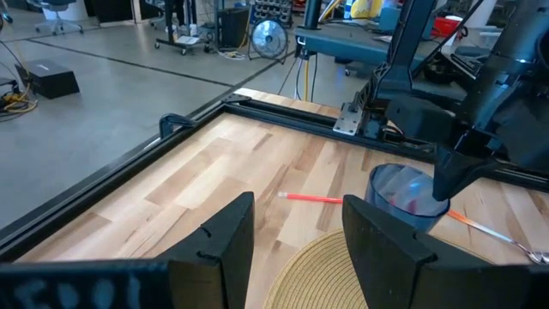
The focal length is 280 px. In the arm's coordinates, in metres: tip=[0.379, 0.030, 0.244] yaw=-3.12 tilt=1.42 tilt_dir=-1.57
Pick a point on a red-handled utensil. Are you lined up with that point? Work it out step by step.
Red-handled utensil: at (312, 199)
Where the gripper would land if lowered straight down: below the picture
Offset right in the picture ≈ 0.074 m
Offset up in the picture ≈ 0.284 m
Picture right, in the arm's axes = (cos(yaw), sin(yaw)) = (cos(-3.12), sin(-3.12)) = (-1.000, -0.022)
Picture up, in the arm's axes = (-sin(yaw), cos(yaw)) = (0.022, -1.000)
Move = offset right * picture right + offset up * picture up = 0.074 * (-1.000, -0.022) + 0.284 * (0.022, -1.000) = (-0.068, -0.286) m
Target = tip + move = (0.379, 0.030) + (-0.068, -0.286) = (0.311, -0.256) m
Length of the move = sqrt((-0.068)^2 + (-0.286)^2) = 0.294 m
Lined up (within 0.02 m)? 0.294 >= 0.02, so no
